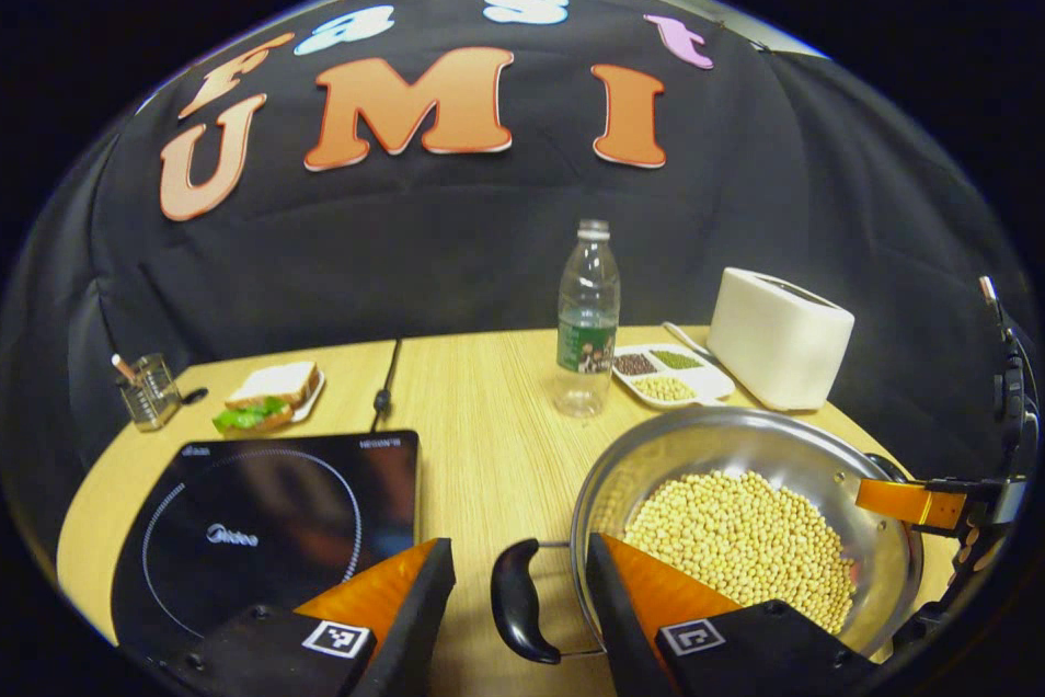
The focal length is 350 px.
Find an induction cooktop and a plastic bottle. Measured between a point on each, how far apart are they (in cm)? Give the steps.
Induction cooktop: at (270, 530), depth ≈ 18.6 cm
Plastic bottle: at (587, 322), depth ≈ 32.9 cm
Difference in the image plane ≈ 30.9 cm
Depth difference = 32.9 - 18.6 = 14.3 cm
Total distance = √(difference in the image plane² + depth difference²) = √(30.9² + 14.3²) = 34.0 cm
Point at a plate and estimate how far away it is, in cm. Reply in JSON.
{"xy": [308, 404], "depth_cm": 40.7}
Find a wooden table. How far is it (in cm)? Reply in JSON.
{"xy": [489, 432], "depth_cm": 37.3}
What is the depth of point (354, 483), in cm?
23.7
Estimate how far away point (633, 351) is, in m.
0.488
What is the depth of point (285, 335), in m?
0.611
